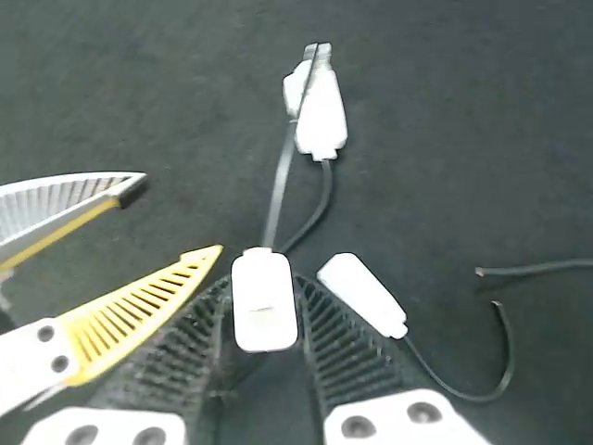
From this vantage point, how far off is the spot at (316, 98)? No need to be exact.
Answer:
0.25 metres.
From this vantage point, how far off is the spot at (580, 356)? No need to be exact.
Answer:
0.26 metres.
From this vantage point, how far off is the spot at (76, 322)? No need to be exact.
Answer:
0.14 metres.
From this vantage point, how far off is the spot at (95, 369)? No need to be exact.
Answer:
0.14 metres.
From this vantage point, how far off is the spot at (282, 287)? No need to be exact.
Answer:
0.11 metres.
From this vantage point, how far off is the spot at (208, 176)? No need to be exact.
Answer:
0.27 metres.
